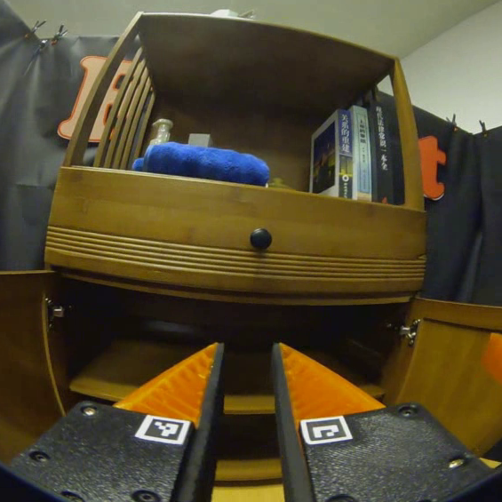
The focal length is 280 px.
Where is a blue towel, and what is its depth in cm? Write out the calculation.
Pixel: (204, 162)
Opposite edges: (144, 155), (269, 170)
Size in pixels = sqrt((269 - 144)^2 + (170 - 155)^2) = 126 px
Physical size ≈ 17.3 cm
Distance = focal length * physical size / size in pixels = 280 * 17.3 / 126 = 38.4 cm
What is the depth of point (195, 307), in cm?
64.4
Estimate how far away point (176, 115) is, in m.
0.741
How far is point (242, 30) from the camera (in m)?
0.468
